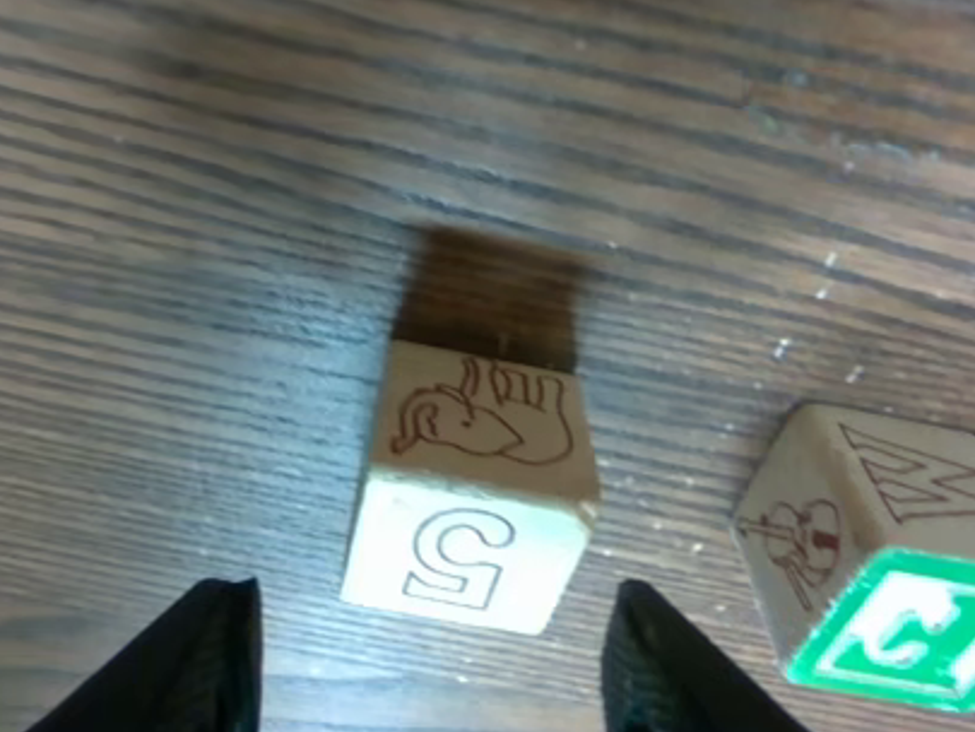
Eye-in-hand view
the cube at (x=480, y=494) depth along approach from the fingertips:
0.010 m
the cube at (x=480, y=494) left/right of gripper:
right
